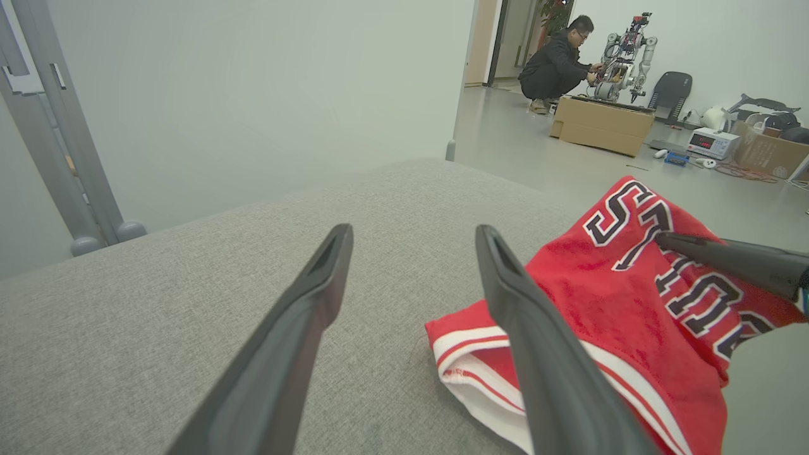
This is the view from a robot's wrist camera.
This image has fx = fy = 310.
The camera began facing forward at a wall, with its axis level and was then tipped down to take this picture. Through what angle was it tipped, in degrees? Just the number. 30
